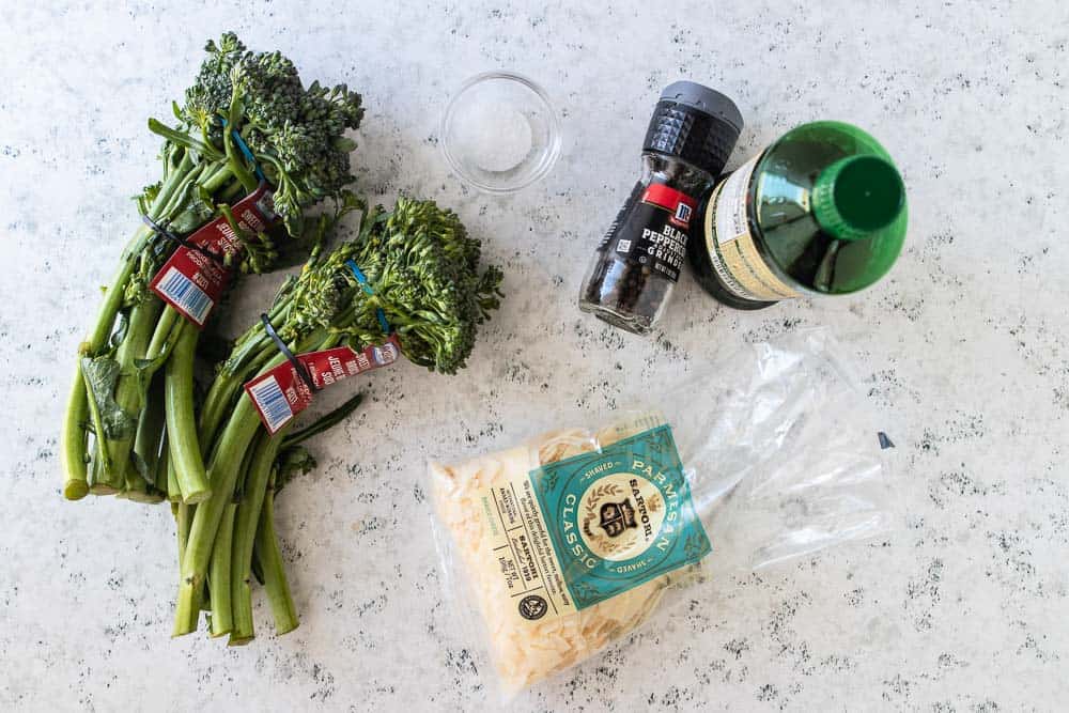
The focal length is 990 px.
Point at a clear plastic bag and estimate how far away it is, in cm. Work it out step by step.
Position in the image: (657, 502)
Edges: (452, 586), (869, 409)
Size in pixels = √((869 - 452)² + (586 - 409)²) = 453 px
Real size ≈ 23.7 cm
Depth = focal length × real size / size in pixels = 990 × 23.7 / 453 = 51.8 cm
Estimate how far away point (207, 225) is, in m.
0.513
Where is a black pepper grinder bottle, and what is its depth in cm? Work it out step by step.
Position in the image: (661, 207)
Edges: (612, 323), (710, 90)
Size in pixels = √((710 - 612)² + (323 - 90)²) = 253 px
Real size ≈ 13.2 cm
Depth = focal length × real size / size in pixels = 990 × 13.2 / 253 = 51.7 cm
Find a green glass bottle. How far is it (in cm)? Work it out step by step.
Position in the image: (803, 219)
Edges: (696, 275), (897, 170)
Size in pixels = √((897 - 696)² + (275 - 170)²) = 227 px
Real size ≈ 10.2 cm
Depth = focal length × real size / size in pixels = 990 × 10.2 / 227 = 44.5 cm
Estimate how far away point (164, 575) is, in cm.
57.0
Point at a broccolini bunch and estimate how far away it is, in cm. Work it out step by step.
Position in the image: (183, 206)
Edges: (77, 498), (285, 59)
Size in pixels = √((285 - 77)² + (498 - 59)²) = 486 px
Real size ≈ 24.8 cm
Depth = focal length × real size / size in pixels = 990 × 24.8 / 486 = 50.5 cm
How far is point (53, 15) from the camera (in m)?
0.578
